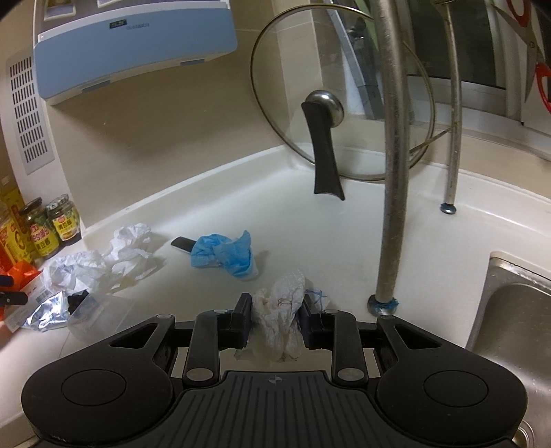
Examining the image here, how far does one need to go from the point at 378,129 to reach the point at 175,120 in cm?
35.6

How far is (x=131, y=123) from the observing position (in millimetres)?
331

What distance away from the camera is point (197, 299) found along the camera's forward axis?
10.21 inches

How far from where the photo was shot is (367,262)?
0.890 feet

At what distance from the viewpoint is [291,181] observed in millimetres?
506

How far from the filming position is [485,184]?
0.29 metres

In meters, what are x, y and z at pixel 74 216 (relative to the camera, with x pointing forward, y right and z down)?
(0.437, -0.422, -0.049)

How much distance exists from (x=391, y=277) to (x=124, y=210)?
15.17 inches

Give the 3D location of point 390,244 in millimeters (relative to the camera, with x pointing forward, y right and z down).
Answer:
(174, 86, 4)

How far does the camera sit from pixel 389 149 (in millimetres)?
141

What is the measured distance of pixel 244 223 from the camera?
0.39m

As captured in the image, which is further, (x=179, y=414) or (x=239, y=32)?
(x=239, y=32)

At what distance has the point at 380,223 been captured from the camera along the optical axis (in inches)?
13.08

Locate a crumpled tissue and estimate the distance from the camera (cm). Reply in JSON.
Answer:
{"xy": [281, 317], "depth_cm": 11.5}

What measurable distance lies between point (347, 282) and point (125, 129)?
0.38 meters

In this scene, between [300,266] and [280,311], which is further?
[300,266]

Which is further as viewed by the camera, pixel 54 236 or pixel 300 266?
pixel 54 236

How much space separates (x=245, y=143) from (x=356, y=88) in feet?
0.80
